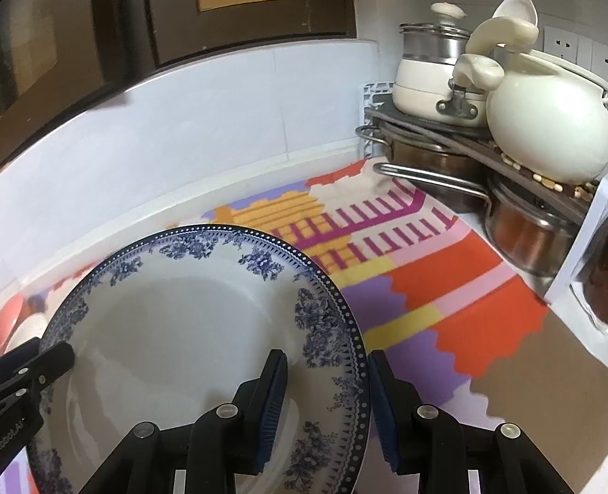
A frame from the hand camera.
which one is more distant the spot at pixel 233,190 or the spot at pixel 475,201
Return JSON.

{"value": "spot at pixel 233,190"}

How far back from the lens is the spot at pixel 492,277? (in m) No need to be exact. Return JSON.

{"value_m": 0.28}

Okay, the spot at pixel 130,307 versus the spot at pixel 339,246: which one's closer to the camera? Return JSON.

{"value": "spot at pixel 130,307"}

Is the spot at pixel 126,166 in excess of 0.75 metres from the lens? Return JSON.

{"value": false}

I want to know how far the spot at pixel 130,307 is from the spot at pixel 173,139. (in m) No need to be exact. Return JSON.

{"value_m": 0.30}

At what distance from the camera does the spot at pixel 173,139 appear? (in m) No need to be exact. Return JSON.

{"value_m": 0.37}

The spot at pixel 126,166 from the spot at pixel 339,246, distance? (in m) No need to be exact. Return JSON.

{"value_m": 0.34}

